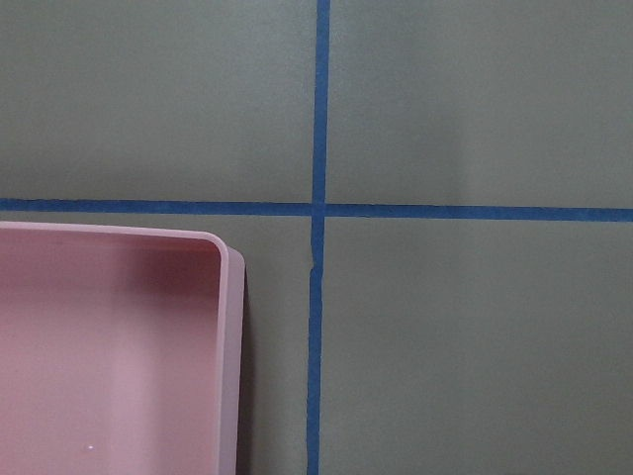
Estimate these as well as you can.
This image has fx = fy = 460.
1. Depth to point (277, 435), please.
0.349 m
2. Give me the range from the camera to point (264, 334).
0.352 m
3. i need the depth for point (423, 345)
0.349 m
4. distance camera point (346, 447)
0.348 m
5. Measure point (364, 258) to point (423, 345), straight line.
0.080 m
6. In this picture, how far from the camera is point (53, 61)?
0.362 m
